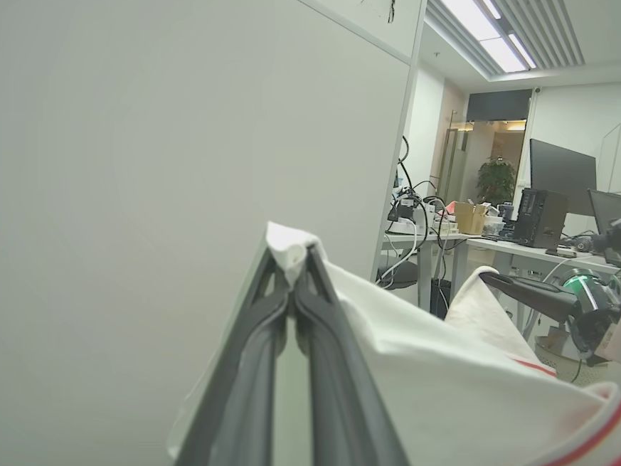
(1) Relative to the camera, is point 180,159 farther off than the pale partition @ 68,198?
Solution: Yes.
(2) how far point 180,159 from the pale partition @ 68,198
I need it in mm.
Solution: Roughly 168 mm.
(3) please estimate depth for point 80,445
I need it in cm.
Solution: Roughly 48.8 cm.
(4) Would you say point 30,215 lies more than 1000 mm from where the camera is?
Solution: No.
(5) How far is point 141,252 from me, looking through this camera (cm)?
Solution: Roughly 50.4 cm.
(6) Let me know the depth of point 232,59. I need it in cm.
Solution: Roughly 56.2 cm.
